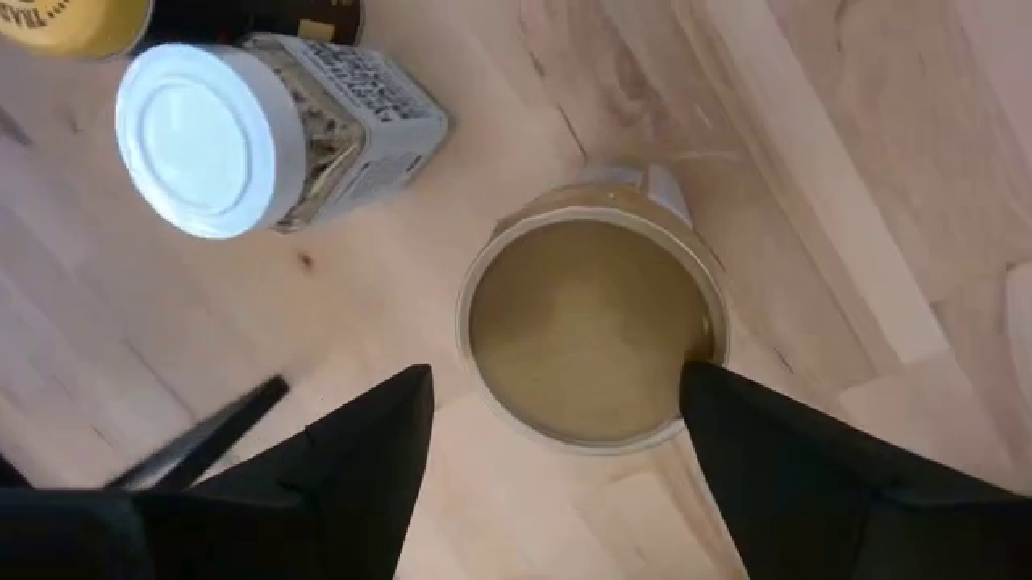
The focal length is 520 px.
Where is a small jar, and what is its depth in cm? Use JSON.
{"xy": [278, 129], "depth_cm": 11.9}
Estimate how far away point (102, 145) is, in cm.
25.8
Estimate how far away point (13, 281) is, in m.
0.303
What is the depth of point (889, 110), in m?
0.179
